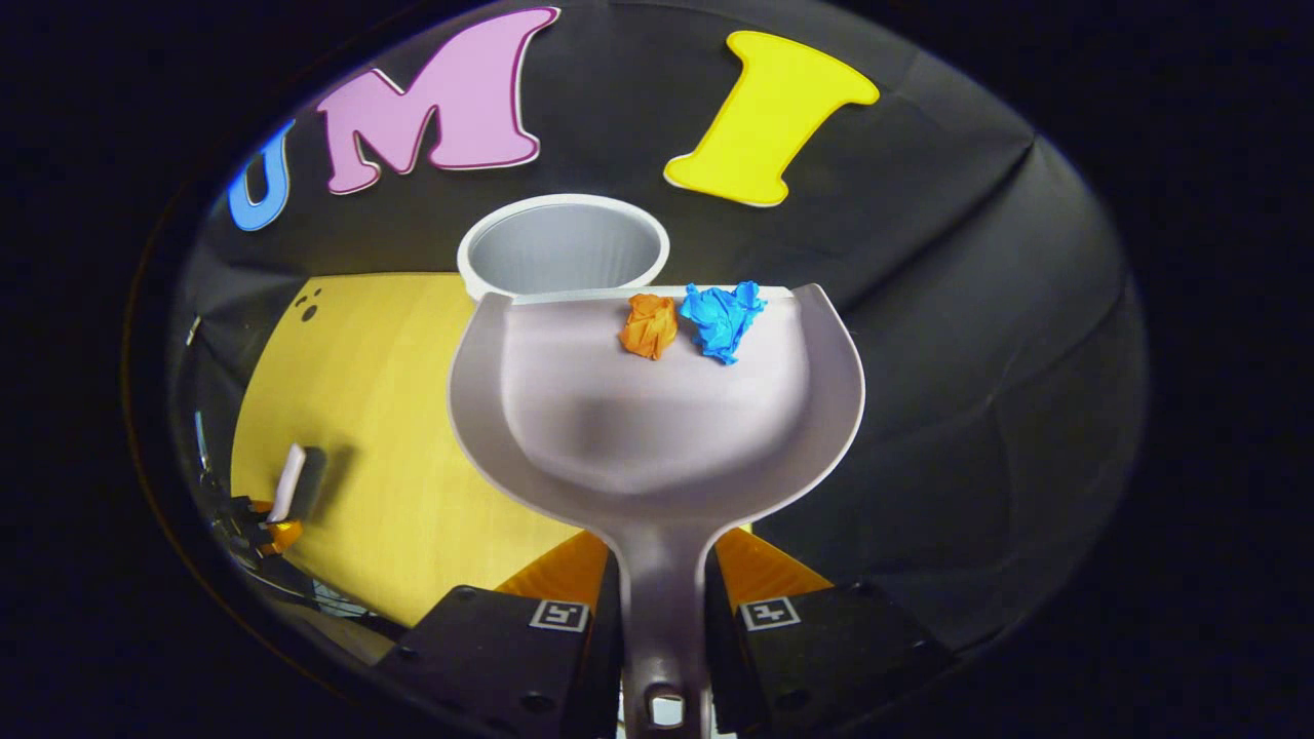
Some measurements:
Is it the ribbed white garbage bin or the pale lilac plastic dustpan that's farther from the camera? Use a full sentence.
Of the ribbed white garbage bin and the pale lilac plastic dustpan, the one with the larger depth is the ribbed white garbage bin.
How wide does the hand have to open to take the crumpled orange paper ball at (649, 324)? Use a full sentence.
The crumpled orange paper ball at (649, 324) is approximately 2.9 cm in width.
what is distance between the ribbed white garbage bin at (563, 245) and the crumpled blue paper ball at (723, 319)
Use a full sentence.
The distance from the ribbed white garbage bin to the crumpled blue paper ball at (723, 319) is 31.3 cm.
